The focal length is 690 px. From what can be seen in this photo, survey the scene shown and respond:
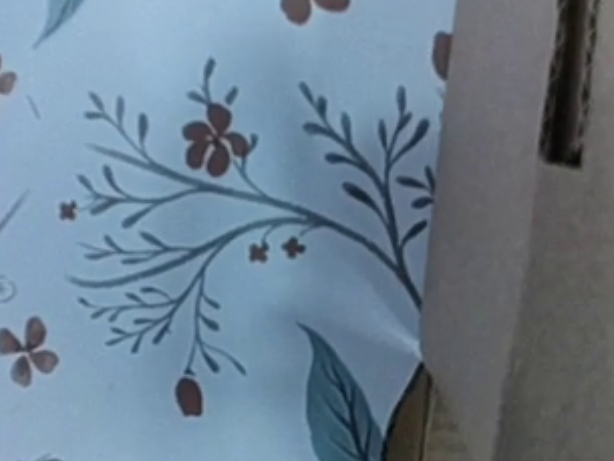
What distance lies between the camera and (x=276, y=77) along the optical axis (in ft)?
0.418

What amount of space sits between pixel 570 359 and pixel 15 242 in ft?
0.359

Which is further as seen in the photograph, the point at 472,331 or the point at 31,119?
the point at 31,119

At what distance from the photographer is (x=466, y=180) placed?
9.9 cm

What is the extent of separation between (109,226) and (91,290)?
0.013 metres

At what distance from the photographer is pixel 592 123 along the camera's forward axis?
65mm

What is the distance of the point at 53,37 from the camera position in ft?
0.422

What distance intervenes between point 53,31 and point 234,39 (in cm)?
3.7

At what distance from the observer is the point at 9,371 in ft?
0.443

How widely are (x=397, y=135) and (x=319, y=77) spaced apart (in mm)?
18

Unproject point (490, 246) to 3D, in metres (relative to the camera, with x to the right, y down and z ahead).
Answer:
(0.022, 0.002, 0.081)

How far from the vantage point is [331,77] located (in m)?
0.127

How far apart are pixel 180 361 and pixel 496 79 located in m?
0.082

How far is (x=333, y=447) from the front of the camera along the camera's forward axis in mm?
133

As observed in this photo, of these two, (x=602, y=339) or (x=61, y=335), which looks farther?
(x=61, y=335)

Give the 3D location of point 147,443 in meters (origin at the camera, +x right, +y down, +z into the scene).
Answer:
(-0.034, 0.043, 0.135)

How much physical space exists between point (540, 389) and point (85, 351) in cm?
9.6

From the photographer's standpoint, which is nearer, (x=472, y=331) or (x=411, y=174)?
(x=472, y=331)

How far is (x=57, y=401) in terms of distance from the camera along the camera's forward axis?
0.135 meters

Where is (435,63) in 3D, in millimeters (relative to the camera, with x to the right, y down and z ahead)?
(24, -32, 126)

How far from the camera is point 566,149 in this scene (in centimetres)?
6.6
